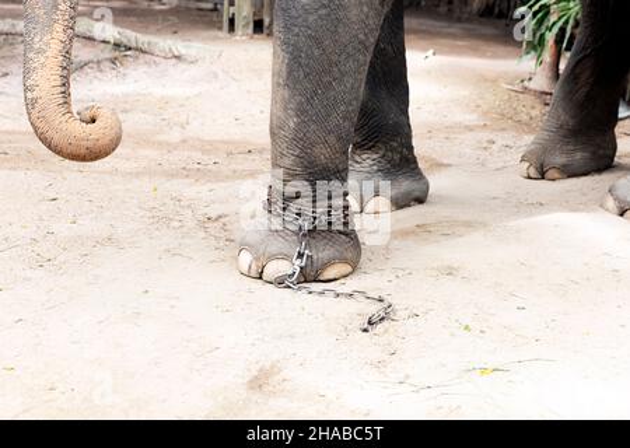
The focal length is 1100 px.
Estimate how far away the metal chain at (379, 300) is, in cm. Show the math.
Edge pixels: (294, 256), (393, 309)
Physical size ≈ 28.6 cm
Size in pixels = √((393 − 294)² + (309 − 256)²) = 112 px
Distance from the camera = focal length × physical size / size in pixels = 1100 × 28.6 / 112 = 280.9 cm
